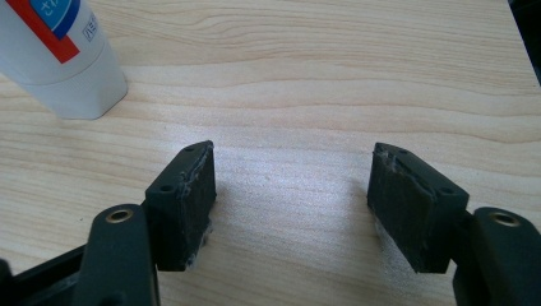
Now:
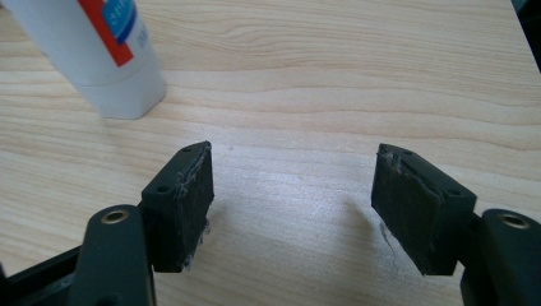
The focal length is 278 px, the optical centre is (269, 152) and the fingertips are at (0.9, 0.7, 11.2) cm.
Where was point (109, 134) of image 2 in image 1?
[64, 136]
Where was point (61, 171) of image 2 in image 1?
[11, 178]
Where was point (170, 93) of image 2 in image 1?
[132, 90]
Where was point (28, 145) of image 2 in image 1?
out of view
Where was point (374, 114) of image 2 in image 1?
[350, 107]
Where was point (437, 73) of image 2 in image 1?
[418, 62]
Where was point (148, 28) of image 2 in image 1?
[113, 21]
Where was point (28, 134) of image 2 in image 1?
out of view
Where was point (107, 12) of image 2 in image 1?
[38, 2]
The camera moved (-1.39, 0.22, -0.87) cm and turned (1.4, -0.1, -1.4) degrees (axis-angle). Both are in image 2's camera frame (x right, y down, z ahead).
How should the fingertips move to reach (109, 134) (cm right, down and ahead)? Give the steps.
Same point in image 1: (64, 136)
Lens distortion: small
With the camera's turn undone = (64, 136) rotated by (-1.4, 0.1, 1.4) degrees = (65, 138)
Disparity in x = 65 - 109 = -44 px
Pixels from centre = 65 - 269 = -204 px
Depth = (focal length * move right - pixels from centre * move ahead) / disparity = (278 * (-1.39) - (-204) * (-0.87)) / (-44) = (-386.42 - 177.48) / (-44) = -563.9 / (-44) = 12.8 cm
Right of the camera = (x - centre x) * depth / focal length = (109 - 269) * 12.8 / 278 = -7.4 cm
Down from the camera = (y - centre y) * depth / focal length = (134 - 152) * 12.8 / 278 = -0.8 cm
Offset = (right, down, depth) - fingertips = (-7.4, -0.8, 12.8) - (0.9, 0.7, 11.2) = (-8.3, -1.5, 1.6) cm
Between the fingers? no
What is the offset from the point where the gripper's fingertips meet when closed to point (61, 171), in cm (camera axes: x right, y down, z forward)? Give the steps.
Same point in image 1: (11, 178)
Lens distortion: small
With the camera's turn undone = (11, 178) rotated by (-1.4, 0.1, 1.4) degrees = (11, 179)
Disparity in x = 11 - 61 = -50 px
Pixels from centre = 11 - 269 = -258 px
Depth = (focal length * move right - pixels from centre * move ahead) / disparity = (278 * (-1.39) - (-258) * (-0.87)) / (-50) = (-386.42 - 224.46) / (-50) = -610.88 / (-50) = 12.2 cm
Right of the camera = (x - centre x) * depth / focal length = (61 - 269) * 12.2 / 278 = -9.1 cm
Down from the camera = (y - centre y) * depth / focal length = (171 - 152) * 12.2 / 278 = 0.8 cm
Offset = (right, down, depth) - fingertips = (-9.1, 0.8, 12.2) - (0.9, 0.7, 11.2) = (-10.0, 0.1, 1.0) cm
Between the fingers? no
